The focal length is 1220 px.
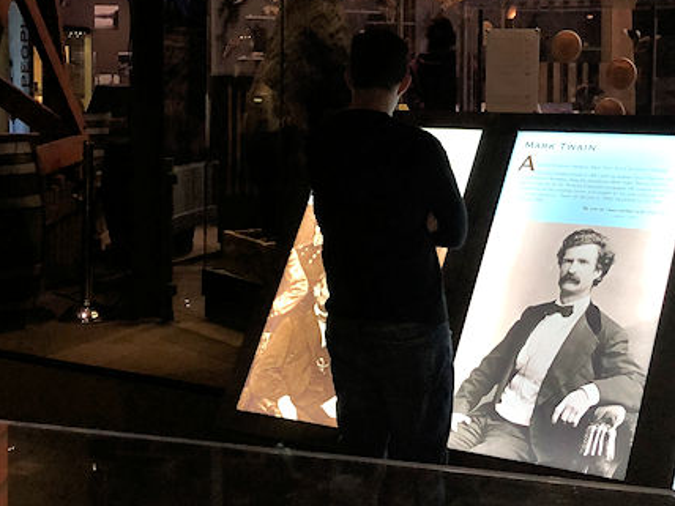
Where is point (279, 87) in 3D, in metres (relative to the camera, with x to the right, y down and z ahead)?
(-0.28, -0.80, 5.85)

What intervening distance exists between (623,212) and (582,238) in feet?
0.42

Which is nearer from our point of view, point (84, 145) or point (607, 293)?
point (607, 293)

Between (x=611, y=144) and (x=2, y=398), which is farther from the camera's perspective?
(x=2, y=398)

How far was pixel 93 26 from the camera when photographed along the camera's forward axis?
40.2 feet

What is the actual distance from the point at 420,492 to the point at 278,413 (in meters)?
2.12

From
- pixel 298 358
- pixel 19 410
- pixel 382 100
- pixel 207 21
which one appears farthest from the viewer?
pixel 207 21

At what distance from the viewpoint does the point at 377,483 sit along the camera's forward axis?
1.58 meters

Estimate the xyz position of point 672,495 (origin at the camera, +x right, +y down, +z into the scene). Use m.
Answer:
(0.38, 0.27, 1.39)

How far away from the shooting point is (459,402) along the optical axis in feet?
10.7

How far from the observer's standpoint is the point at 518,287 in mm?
3260

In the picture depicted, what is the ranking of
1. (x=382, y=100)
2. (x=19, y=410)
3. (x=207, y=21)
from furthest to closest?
(x=207, y=21) → (x=19, y=410) → (x=382, y=100)

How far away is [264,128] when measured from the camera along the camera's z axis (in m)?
6.19

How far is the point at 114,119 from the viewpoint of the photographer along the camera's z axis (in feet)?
29.0

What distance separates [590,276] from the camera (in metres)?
3.13

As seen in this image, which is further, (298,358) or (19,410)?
(19,410)

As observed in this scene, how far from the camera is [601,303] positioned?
308cm

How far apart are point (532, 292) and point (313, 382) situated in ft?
2.52

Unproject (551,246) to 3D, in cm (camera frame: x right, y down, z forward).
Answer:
(57, -2, 324)

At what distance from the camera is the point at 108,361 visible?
530 centimetres

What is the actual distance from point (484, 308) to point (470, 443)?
364 mm

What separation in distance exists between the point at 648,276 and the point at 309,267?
1.16 meters

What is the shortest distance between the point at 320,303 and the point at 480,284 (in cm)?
63
